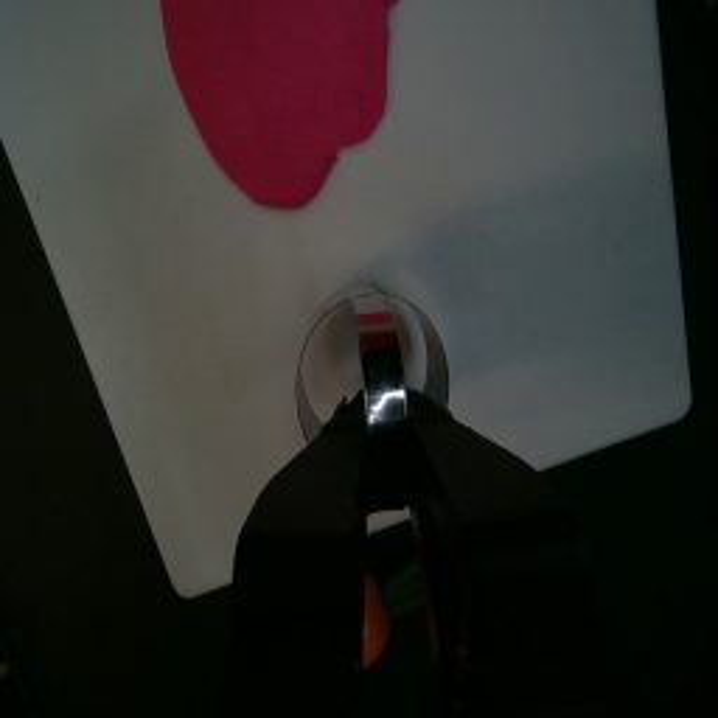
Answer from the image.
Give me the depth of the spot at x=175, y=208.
19.8 centimetres
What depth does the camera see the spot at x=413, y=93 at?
18.9 centimetres
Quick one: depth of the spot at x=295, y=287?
20.6 centimetres
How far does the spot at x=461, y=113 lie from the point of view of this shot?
19.1 centimetres
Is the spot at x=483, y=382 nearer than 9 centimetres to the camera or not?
no
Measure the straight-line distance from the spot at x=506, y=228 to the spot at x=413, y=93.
6.1 centimetres
